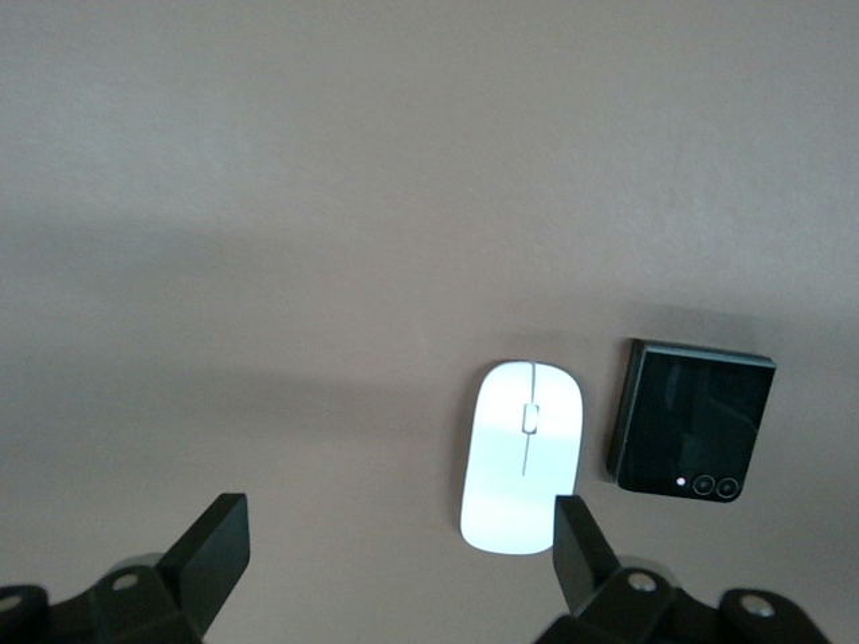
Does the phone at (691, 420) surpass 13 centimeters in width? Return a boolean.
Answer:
False
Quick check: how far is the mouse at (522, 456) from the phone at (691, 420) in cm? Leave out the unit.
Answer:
9.4
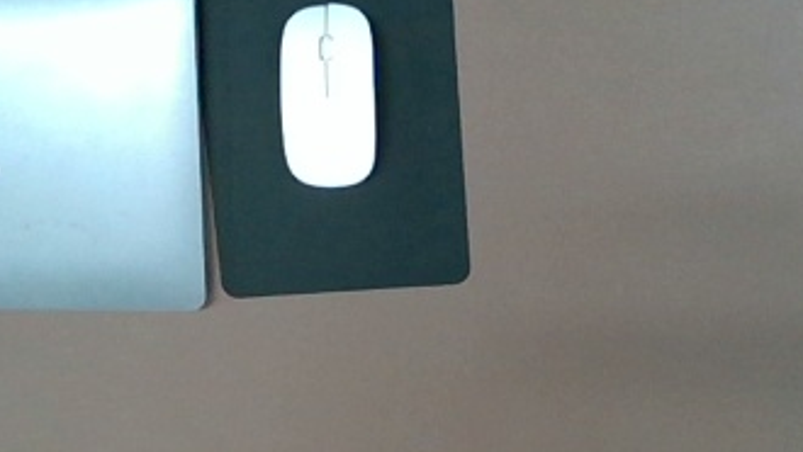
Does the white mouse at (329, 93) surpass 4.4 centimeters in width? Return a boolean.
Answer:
True
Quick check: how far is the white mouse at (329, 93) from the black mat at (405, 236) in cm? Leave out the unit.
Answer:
10.5
